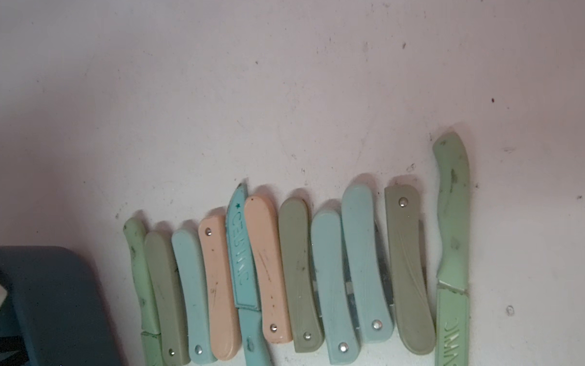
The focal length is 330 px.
please estimate depth for point (331, 55)
A rough figure will do. 24 cm.
please estimate depth for point (429, 119)
A rough figure will do. 21 cm.
please estimate depth for point (540, 248)
A rough figure will do. 17 cm.
please estimate depth for point (518, 17)
A rough figure will do. 19 cm.
please estimate depth for point (180, 160)
A rough figure will do. 29 cm.
please estimate depth for point (375, 254)
A rough figure will do. 21 cm.
